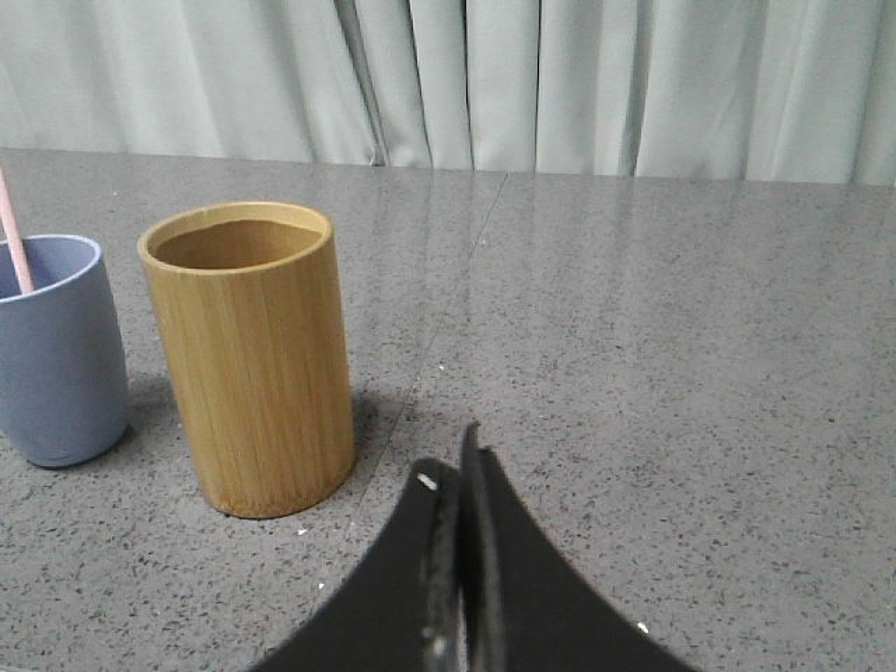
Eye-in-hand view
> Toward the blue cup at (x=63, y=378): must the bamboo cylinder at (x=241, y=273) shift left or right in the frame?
left
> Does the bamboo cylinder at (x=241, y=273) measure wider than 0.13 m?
nope
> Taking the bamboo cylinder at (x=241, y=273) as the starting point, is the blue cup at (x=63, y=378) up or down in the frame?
down
